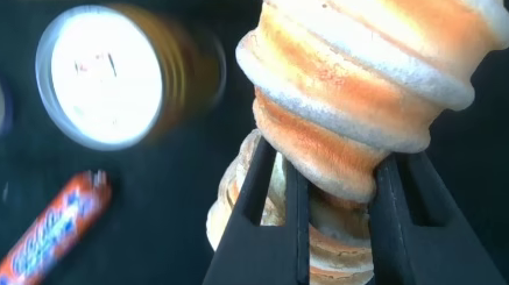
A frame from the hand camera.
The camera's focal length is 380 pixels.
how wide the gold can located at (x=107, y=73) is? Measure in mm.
It measures about 64 mm.
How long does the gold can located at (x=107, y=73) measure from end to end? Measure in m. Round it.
It's about 0.10 m long.
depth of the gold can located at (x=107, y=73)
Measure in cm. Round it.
Approximately 17 cm.
